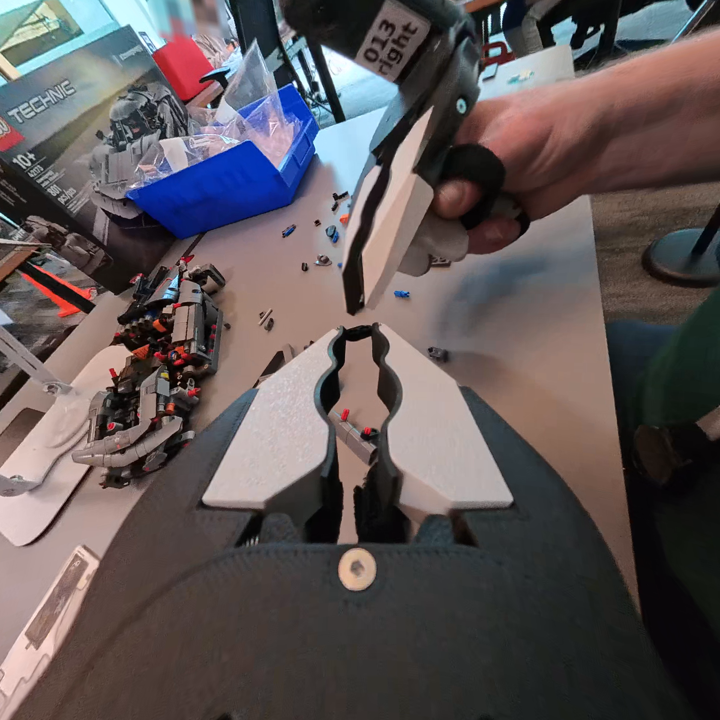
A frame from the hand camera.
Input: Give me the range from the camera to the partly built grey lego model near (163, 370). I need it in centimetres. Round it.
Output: approx. 29 centimetres
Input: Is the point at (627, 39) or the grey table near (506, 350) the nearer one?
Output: the grey table near (506, 350)
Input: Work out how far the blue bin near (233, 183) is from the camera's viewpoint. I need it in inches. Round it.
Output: approx. 19 inches
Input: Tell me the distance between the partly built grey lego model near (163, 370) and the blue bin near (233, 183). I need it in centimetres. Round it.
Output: approx. 34 centimetres
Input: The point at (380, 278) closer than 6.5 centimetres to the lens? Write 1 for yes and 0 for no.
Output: 0
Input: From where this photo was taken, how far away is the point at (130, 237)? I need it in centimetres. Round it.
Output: approx. 53 centimetres
